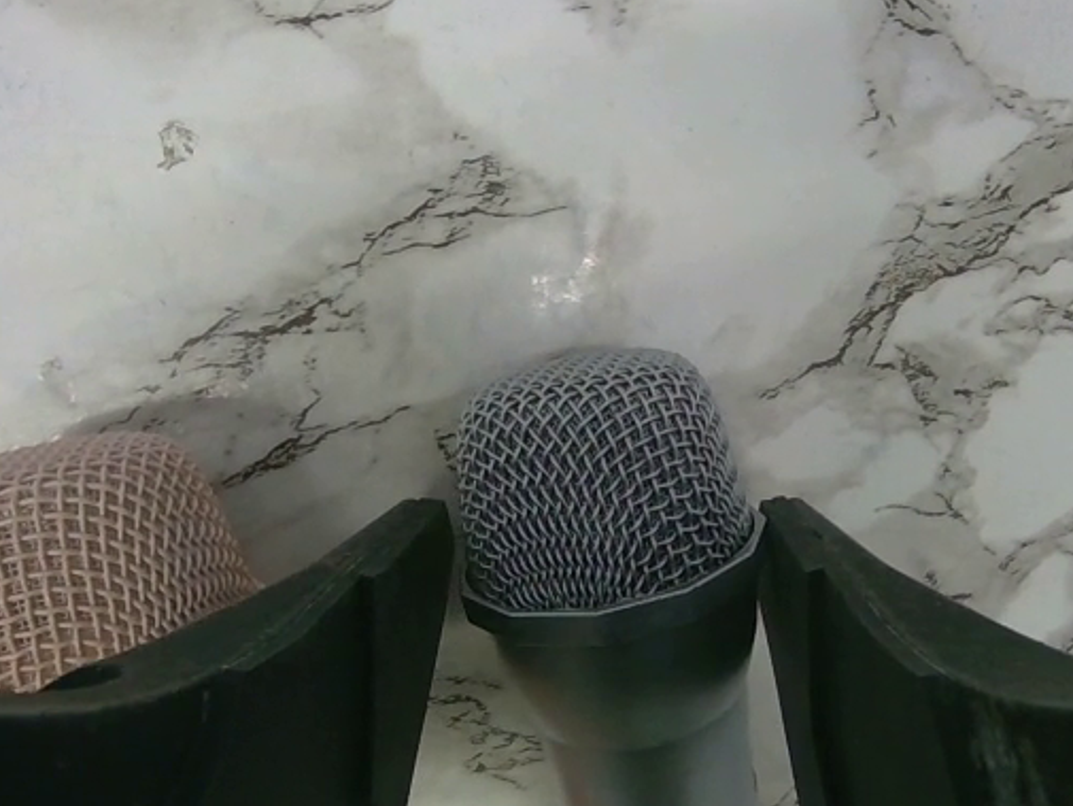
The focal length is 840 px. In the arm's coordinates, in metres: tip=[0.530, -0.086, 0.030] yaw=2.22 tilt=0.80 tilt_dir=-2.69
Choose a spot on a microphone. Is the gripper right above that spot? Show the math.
Microphone: at (610, 522)
Going straight down, the gripper lands at: (602, 519)
Error right in the image ≈ -0.004 m
Error up in the image ≈ 0.007 m
Image right, in the arm's axes = (cos(yaw), sin(yaw)) = (cos(2.22), sin(2.22)) = (-0.605, 0.797)
Image up, in the arm's axes = (-sin(yaw), cos(yaw)) = (-0.797, -0.605)
Move = error right × image right + error up × image up = -0.004 × (-0.605, 0.797) + 0.007 × (-0.797, -0.605) = (-0.003, -0.007) m
Goal = tip + move = (0.530, -0.086) + (-0.003, -0.007) = (0.527, -0.093) m
Length of the move = √((-0.003)² + (-0.007)²) = 0.008 m
Lined up (within 0.02 m)? 0.008 < 0.02, so yes
